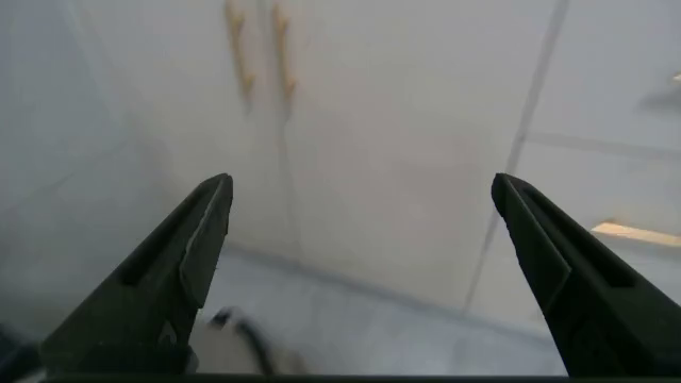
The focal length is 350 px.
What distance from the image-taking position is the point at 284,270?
98.5 cm

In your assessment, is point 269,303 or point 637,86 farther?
point 269,303

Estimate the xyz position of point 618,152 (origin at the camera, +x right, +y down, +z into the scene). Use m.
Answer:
(0.394, -0.054, 0.483)

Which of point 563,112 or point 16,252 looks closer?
point 563,112

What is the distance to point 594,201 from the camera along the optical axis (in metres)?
0.54

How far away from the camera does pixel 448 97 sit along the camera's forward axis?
20.12 inches

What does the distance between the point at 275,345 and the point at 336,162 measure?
1.546 feet

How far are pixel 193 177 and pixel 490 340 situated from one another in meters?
0.82

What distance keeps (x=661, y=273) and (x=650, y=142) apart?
0.872 ft

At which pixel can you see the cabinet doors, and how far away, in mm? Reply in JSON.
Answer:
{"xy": [404, 127], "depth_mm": 568}

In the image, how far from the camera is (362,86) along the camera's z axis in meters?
0.55

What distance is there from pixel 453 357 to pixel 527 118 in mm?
562

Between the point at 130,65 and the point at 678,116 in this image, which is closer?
the point at 678,116

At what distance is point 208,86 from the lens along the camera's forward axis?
663mm

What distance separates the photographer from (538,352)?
2.579 ft

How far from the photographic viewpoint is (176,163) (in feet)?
2.81

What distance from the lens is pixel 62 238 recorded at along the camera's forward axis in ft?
2.47

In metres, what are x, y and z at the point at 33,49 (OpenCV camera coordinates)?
(-0.568, -0.264, 0.643)
